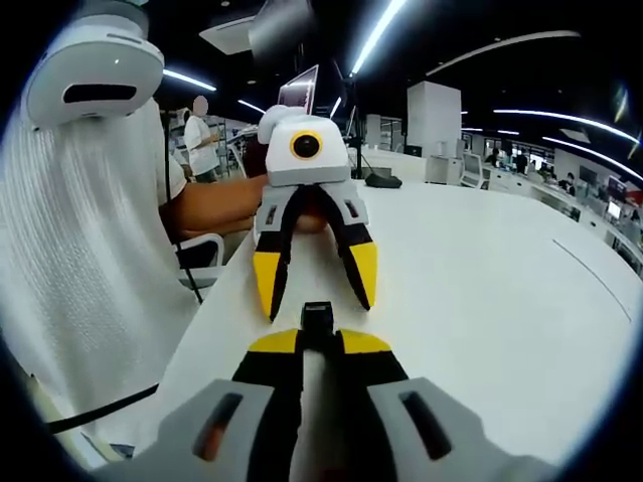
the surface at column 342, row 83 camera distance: 122.2 cm.
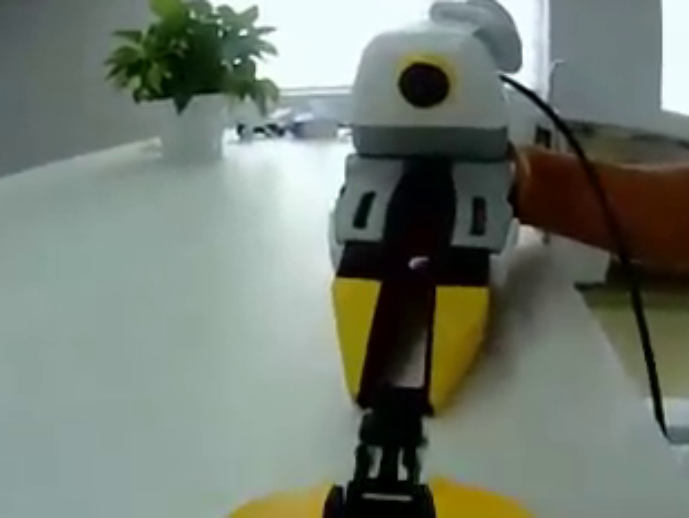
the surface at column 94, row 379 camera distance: 18.4 cm.
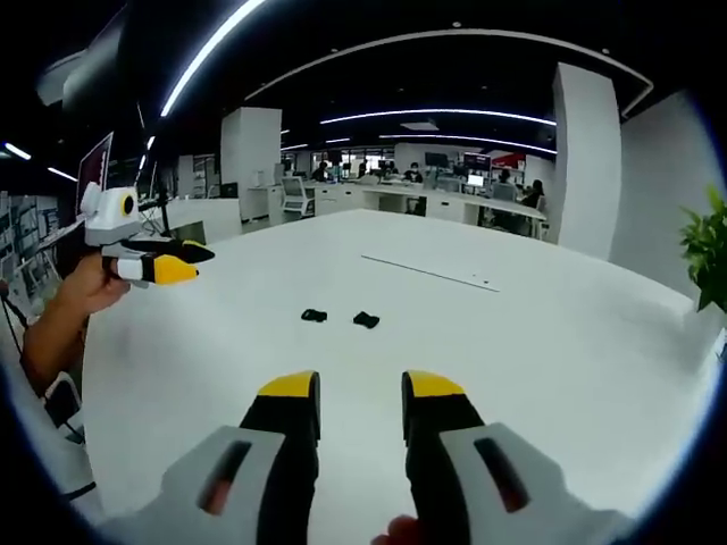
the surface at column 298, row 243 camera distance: 61.5 cm.
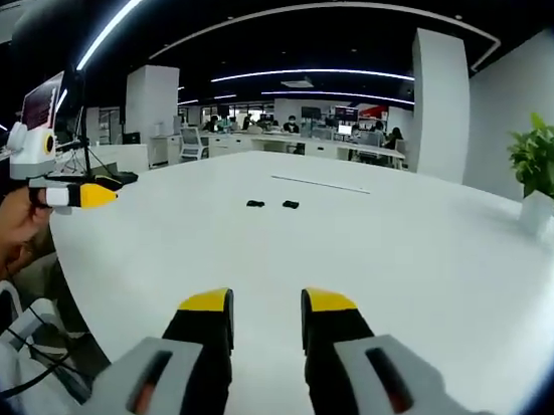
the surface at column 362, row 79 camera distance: 456.8 cm.
